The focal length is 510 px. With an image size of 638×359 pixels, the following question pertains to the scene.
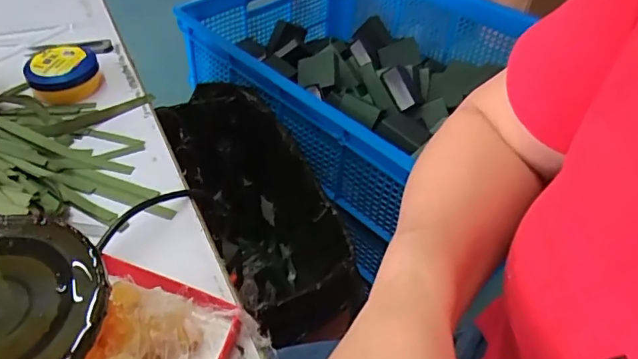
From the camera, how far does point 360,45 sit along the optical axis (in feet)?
4.47

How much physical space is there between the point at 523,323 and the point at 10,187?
0.34 m

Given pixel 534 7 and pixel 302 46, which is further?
pixel 534 7

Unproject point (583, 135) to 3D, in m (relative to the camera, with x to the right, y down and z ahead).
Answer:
(0.124, -0.021, 0.263)

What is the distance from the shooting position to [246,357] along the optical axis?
313 millimetres

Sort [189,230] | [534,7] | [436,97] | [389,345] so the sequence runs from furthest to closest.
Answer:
[534,7] > [436,97] > [189,230] > [389,345]

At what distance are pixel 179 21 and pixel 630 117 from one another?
40.88 inches

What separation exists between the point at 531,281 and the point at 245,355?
0.17m

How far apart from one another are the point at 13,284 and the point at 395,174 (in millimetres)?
670

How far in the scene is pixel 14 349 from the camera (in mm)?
225

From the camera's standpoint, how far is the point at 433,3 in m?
1.46

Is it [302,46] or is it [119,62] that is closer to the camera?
[119,62]

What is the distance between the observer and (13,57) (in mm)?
543

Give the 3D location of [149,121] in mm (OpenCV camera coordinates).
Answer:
(-164, -56, 469)

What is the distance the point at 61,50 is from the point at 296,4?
0.97m

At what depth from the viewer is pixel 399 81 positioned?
1093 mm

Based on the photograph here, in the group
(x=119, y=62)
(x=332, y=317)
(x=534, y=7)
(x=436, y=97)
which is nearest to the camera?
(x=119, y=62)

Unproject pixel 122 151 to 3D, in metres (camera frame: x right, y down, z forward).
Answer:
(-0.178, -0.025, 0.437)

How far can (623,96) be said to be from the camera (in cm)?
24.6

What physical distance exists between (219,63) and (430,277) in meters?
0.91

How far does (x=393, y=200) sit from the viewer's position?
2.905 ft

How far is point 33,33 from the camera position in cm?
57.2

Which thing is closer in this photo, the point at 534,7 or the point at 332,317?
the point at 332,317
